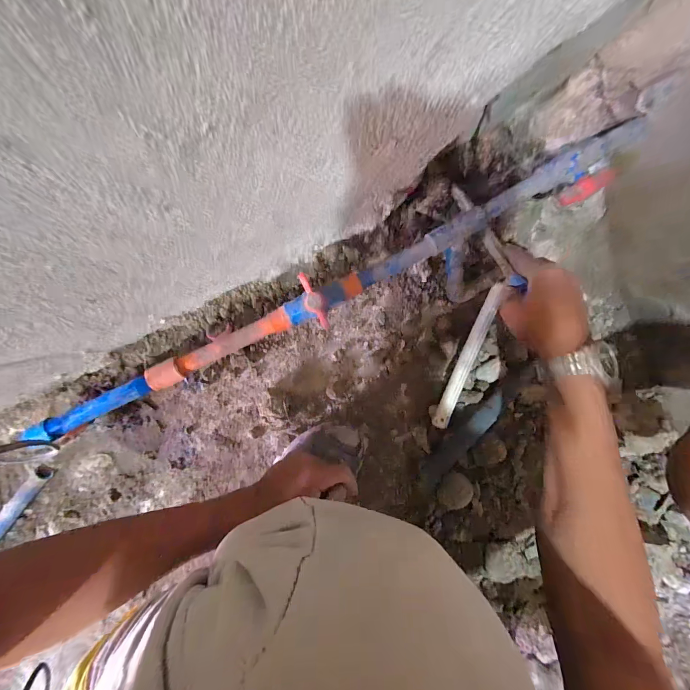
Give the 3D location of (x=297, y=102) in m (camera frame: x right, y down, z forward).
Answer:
(-0.025, -0.133, 0.187)

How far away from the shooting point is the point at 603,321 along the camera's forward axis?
496mm

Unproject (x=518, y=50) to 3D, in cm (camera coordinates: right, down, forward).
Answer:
(13.3, -22.2, 25.3)

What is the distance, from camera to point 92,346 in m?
0.389

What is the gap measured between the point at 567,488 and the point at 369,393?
27.1cm

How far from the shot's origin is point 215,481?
0.488 m

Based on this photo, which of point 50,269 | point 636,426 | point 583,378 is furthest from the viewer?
point 636,426

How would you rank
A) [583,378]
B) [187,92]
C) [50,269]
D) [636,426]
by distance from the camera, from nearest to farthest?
[187,92] → [50,269] → [583,378] → [636,426]

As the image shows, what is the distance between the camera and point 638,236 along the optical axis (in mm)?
435

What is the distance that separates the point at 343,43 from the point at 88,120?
0.390 feet

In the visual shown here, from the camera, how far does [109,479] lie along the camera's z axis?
47.5 cm

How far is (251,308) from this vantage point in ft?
1.506

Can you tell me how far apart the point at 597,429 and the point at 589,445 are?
0.63 inches

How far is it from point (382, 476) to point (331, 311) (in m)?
0.259

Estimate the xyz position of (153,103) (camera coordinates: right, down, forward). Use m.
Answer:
(-0.080, -0.101, 0.146)

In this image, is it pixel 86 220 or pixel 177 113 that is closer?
pixel 177 113

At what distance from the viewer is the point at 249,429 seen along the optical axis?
0.486 meters

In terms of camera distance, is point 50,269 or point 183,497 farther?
point 183,497

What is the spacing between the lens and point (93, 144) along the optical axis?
0.152m

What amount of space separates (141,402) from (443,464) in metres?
0.441

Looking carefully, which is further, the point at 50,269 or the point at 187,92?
the point at 50,269

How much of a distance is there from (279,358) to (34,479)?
36.3 centimetres

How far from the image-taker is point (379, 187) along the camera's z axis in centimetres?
37.9
